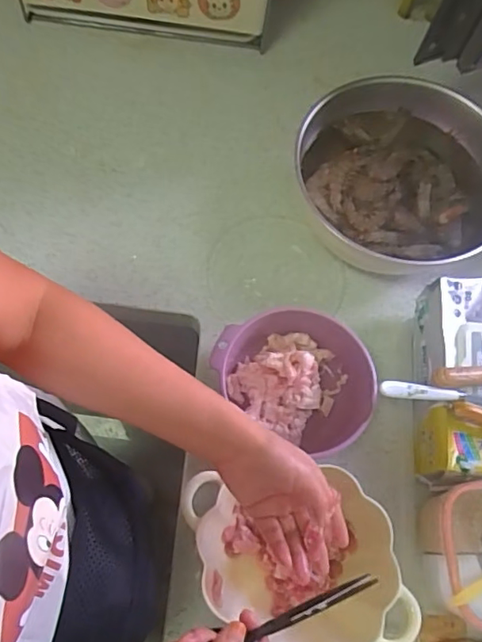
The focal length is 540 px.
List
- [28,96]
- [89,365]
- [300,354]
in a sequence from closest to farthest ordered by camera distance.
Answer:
1. [89,365]
2. [300,354]
3. [28,96]

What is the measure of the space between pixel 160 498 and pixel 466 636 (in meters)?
0.43

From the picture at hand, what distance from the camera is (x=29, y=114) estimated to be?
2.495ft

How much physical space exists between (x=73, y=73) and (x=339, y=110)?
39.5 centimetres

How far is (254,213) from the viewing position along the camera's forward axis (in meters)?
0.73

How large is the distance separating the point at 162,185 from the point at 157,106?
12.9 centimetres

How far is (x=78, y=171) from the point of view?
73.1cm

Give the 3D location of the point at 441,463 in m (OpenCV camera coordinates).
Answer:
(0.201, 0.146, 0.560)

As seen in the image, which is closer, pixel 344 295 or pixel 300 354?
pixel 300 354

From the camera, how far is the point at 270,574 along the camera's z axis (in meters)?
0.55

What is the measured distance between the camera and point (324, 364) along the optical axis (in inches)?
25.72

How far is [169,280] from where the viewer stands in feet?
2.24

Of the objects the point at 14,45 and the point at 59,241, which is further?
the point at 14,45

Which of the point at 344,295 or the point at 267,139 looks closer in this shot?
the point at 344,295

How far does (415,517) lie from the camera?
1.986ft

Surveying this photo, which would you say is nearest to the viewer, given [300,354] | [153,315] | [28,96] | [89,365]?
[89,365]

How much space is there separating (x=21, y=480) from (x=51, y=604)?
0.11 metres

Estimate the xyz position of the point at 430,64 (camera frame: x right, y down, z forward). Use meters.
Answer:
(0.230, -0.315, 0.711)

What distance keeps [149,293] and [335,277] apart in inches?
9.35

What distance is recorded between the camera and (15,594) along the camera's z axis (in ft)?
0.96

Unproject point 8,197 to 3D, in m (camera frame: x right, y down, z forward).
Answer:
(-0.309, -0.161, 0.701)

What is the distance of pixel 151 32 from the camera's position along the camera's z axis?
0.83 meters

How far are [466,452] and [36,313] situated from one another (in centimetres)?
43.6
